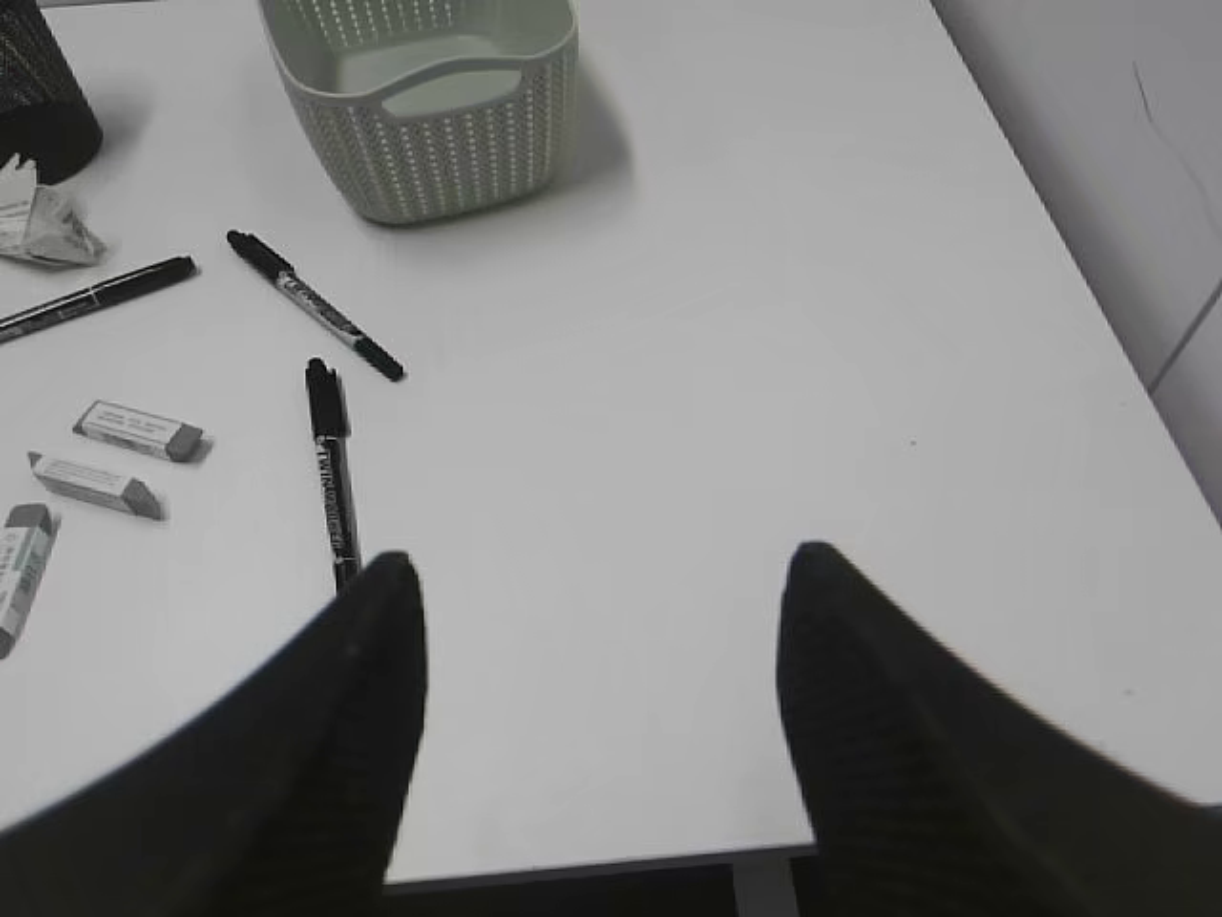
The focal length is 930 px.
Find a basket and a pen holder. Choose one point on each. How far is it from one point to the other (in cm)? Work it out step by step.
Basket: at (434, 104), depth ≈ 49.8 cm
Pen holder: at (48, 125), depth ≈ 52.8 cm
Offset in the image plane ≈ 22.1 cm
Depth offset = 52.8 - 49.8 = 3.0 cm
Total distance = sqrt(offset in the image plane^2 + depth offset^2) = sqrt(22.1^2 + 3.0^2) = 22.3 cm
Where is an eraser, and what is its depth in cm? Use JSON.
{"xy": [117, 425], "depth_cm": 42.3}
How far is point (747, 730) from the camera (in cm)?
34.4
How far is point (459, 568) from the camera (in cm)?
38.7
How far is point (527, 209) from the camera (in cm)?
52.1
